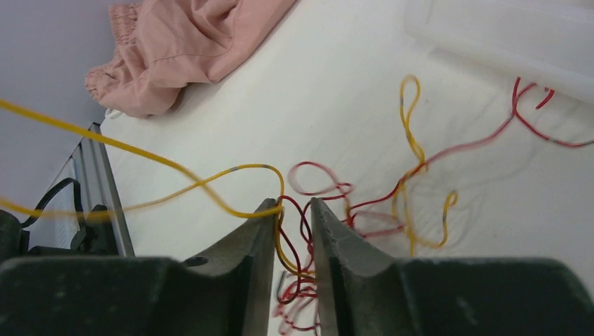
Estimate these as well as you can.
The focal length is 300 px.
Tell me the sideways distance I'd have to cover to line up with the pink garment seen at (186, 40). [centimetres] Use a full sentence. Relative to the jaws, the side-to-side position of the pink garment seen at (186, 40) is 11.0 centimetres to the left.
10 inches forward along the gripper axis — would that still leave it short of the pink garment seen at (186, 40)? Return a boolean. false
